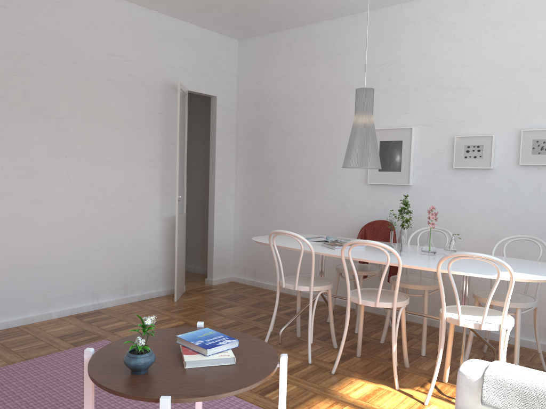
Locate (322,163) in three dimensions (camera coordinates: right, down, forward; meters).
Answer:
(0.51, -0.51, 4.93)

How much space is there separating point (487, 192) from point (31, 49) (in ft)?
12.8

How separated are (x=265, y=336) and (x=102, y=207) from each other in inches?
76.9

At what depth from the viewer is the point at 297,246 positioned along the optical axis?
3533mm

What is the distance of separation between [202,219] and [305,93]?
2154mm

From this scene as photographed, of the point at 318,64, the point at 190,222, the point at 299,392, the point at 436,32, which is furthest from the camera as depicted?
the point at 190,222

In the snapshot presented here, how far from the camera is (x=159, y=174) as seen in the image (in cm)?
489

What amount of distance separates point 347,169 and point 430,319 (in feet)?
5.32

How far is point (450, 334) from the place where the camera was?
2949 millimetres

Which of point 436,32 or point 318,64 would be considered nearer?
point 436,32

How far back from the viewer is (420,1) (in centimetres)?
420

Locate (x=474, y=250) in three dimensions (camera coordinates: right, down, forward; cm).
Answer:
(170, 31, 399)

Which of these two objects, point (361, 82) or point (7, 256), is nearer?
point (7, 256)

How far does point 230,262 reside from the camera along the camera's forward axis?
5.78m

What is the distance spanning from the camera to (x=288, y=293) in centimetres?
526

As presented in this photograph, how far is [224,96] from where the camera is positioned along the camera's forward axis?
18.1 ft

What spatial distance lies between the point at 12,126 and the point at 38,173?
42 centimetres

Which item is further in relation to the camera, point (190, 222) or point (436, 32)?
point (190, 222)

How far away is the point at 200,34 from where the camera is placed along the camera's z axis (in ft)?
17.0

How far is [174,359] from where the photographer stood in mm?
1555

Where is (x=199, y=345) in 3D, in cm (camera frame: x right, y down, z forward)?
(-24, 44, 155)

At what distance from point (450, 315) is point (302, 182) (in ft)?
8.64

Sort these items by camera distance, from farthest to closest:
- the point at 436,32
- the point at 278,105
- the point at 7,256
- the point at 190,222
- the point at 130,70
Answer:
the point at 190,222 → the point at 278,105 → the point at 130,70 → the point at 436,32 → the point at 7,256
